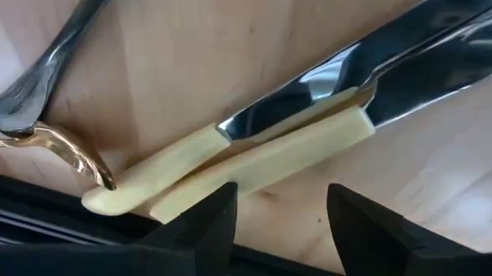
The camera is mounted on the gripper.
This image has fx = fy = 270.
The distance separating the gold utensil near (67, 150) from the fingertips is 10 centimeters.
